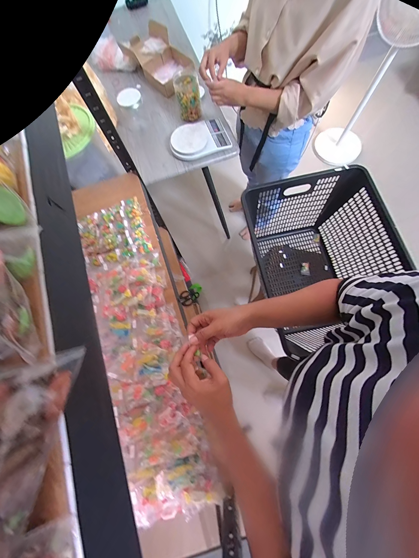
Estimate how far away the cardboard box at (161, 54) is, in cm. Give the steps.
Opposite edges: (123, 42), (170, 97)
Actual size ≈ 30.1 cm
Size in the image = √((170 − 123)² + (97 − 42)²) = 72 px
Focal length ≈ 210 px
Depth = focal length × actual size ÷ size in the image = 210 × 30.1 ÷ 72 = 87.8 cm
